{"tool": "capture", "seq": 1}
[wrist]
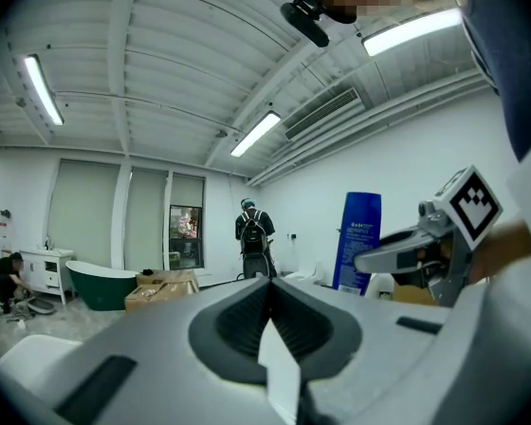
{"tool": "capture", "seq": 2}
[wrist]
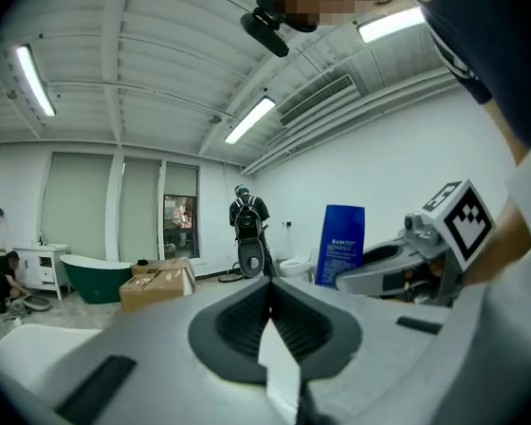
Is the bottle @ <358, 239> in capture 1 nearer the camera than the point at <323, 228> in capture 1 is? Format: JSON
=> {"result": true}
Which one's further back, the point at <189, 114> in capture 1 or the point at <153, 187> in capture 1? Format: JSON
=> {"result": "point at <153, 187> in capture 1"}
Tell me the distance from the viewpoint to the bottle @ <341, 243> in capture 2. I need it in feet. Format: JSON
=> {"result_ft": 0.5}
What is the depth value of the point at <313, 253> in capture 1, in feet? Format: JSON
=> {"result_ft": 8.6}
